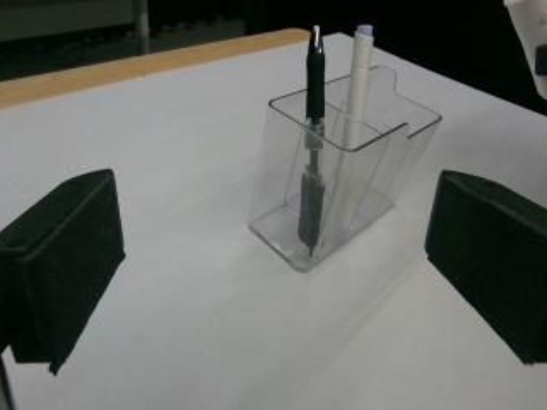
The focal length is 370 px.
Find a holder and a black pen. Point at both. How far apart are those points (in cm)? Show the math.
Holder: pixel (371, 146), depth ≈ 20.0 cm
Black pen: pixel (311, 181), depth ≈ 21.2 cm
Gap across the image ≈ 3.6 cm
Depth gap = 21.2 − 20.0 = 1.2 cm
Distance = √(gap across the image² + depth gap²) = √(3.6² + 1.2²) = 3.8 cm
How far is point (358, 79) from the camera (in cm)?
25.6
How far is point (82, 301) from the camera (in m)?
0.08
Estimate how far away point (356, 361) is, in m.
0.21
